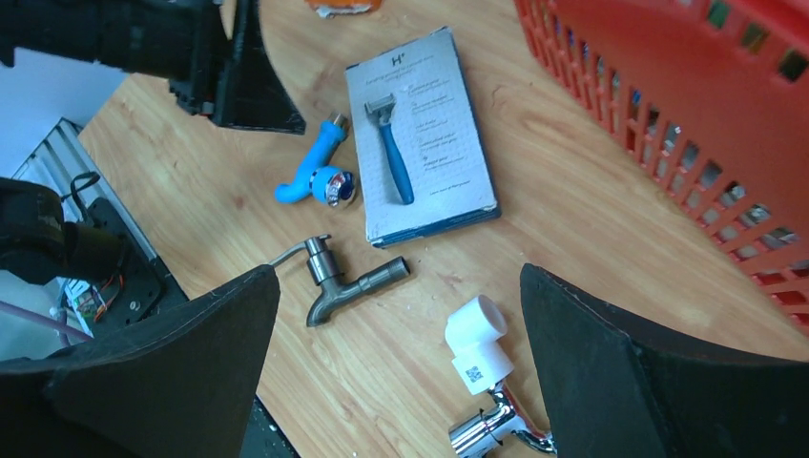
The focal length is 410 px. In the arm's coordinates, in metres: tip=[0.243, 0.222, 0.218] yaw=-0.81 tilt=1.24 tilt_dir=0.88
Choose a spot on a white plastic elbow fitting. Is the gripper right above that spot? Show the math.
White plastic elbow fitting: pixel (476, 323)
Going straight down, the gripper lands at: (479, 329)
Gap right in the picture ≈ 0.006 m
Gap up in the picture ≈ 0.000 m
Picture right, in the arm's axes = (cos(yaw), sin(yaw)) = (cos(-0.81), sin(-0.81)) = (0.689, -0.724)
Picture up, in the arm's axes = (-sin(yaw), cos(yaw)) = (0.724, 0.689)
Move = gap right · picture right + gap up · picture up = 0.006 · (0.689, -0.724) + 0.000 · (0.724, 0.689) = (0.004, -0.004) m
Goal = tip + move = (0.243, 0.222) + (0.004, -0.004) = (0.247, 0.218) m
Distance to move = √(0.004² + (-0.004)²) = 0.006 m
Lined up (within 0.02 m)? 0.006 < 0.02, so yes
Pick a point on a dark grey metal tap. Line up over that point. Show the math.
Dark grey metal tap: pixel (341, 293)
Going straight down, the gripper lands at: (479, 329)
Gap right in the picture ≈ -0.118 m
Gap up in the picture ≈ 0.035 m
Picture right, in the arm's axes = (cos(yaw), sin(yaw)) = (cos(-0.81), sin(-0.81)) = (0.689, -0.724)
Picture up, in the arm's axes = (-sin(yaw), cos(yaw)) = (0.724, 0.689)
Move = gap right · picture right + gap up · picture up = -0.118 · (0.689, -0.724) + 0.035 · (0.724, 0.689) = (-0.056, 0.110) m
Goal = tip + move = (0.243, 0.222) + (-0.056, 0.110) = (0.187, 0.332) m
Distance to move = √((-0.056)² + 0.110²) = 0.123 m
Lined up before the move (within 0.02 m)? 0.123 ≥ 0.02, so no
